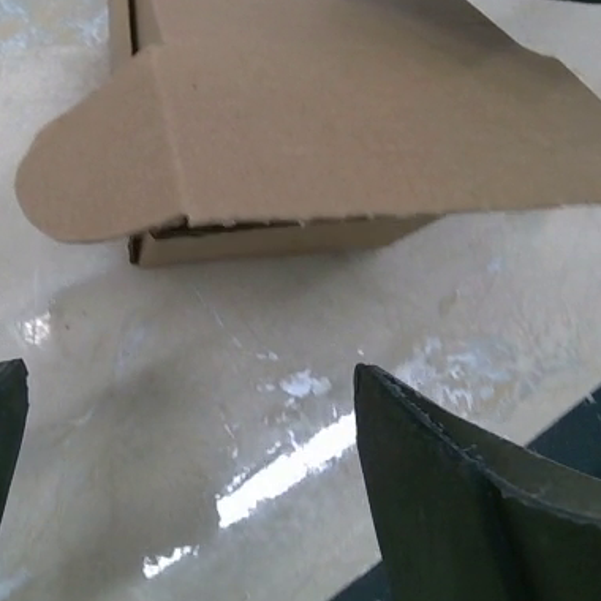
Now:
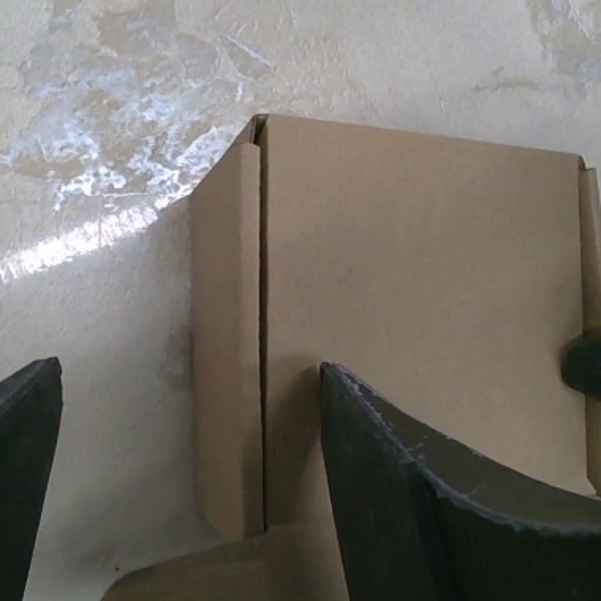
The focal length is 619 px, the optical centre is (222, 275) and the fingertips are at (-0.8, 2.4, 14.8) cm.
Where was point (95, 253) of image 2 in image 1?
[32, 89]
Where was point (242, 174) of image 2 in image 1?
out of view
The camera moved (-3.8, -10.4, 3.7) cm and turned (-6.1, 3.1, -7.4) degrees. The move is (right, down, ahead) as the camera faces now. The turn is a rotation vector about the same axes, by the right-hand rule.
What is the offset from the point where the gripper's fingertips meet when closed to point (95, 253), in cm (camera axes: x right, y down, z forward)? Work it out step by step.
In image 1: (32, 89)
Lens distortion: small
Corrected for the turn = (32, 89) rotated by (6.1, -3.1, 7.4) degrees = (18, -16)
Disparity in y = -16 - 253 = -269 px
Pixels from centre = -16 - 275 = -291 px
Depth = (focal length * move down - pixels from centre * move ahead) / disparity = (619 * (-10.4) - (-291) * 3.7) / (-269) = (-6437.6 - (-1076.7)) / (-269) = -5360.9 / (-269) = 19.9 cm
Right of the camera = (x - centre x) * depth / focal length = (95 - 222) * 19.9 / 619 = -4.1 cm
Down from the camera = (y - centre y) * depth / focal length = (253 - 275) * 19.9 / 619 = -0.7 cm
From the fingertips = (right, down, depth) - fingertips = (-4.1, -0.7, 19.9) - (-0.8, 2.4, 14.8) = (-3.3, -3.1, 5.1) cm
Between the fingers? no
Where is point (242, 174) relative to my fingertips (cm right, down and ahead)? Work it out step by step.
In image 1: out of view, so can't triangulate
Estimated depth: about 15.1 cm
Right of the camera = (x - centre x) * depth / focal length = (242 - 222) * 15.1 / 619 = 0.5 cm
Down from the camera = (y - centre y) * depth / focal length = (174 - 275) * 15.1 / 619 = -2.5 cm
From the fingertips = (right, down, depth) - fingertips = (0.5, -2.5, 15.1) - (-0.8, 2.4, 14.8) = (1.3, -4.9, 0.3) cm
Between the fingers? no
